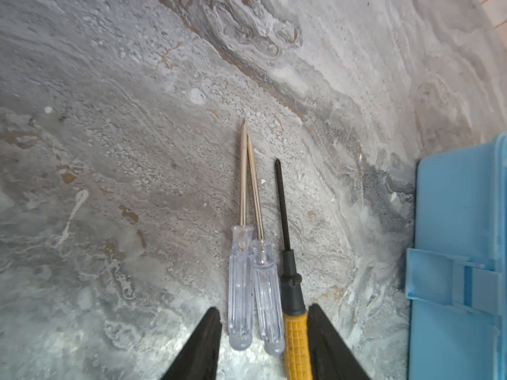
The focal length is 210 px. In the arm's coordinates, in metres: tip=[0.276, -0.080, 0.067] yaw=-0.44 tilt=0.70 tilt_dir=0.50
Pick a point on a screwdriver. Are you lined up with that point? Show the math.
Screwdriver: at (264, 265)
Spot straight below the gripper: (223, 282)
Offset right in the image ≈ 0.031 m
Offset up in the image ≈ 0.008 m
Image right, in the arm's axes = (cos(yaw), sin(yaw)) = (cos(-0.44), sin(-0.44)) = (0.905, -0.426)
Image up, in the arm's axes = (-sin(yaw), cos(yaw)) = (0.426, 0.905)
Move = offset right × image right + offset up × image up = 0.031 × (0.905, -0.426) + 0.008 × (0.426, 0.905) = (0.031, -0.006) m
Target = tip + move = (0.276, -0.080) + (0.031, -0.006) = (0.307, -0.086) m
Length of the move = √(0.031² + (-0.006)²) = 0.032 m
Lined up (within 0.02 m)? 0.032 ≥ 0.02, so no
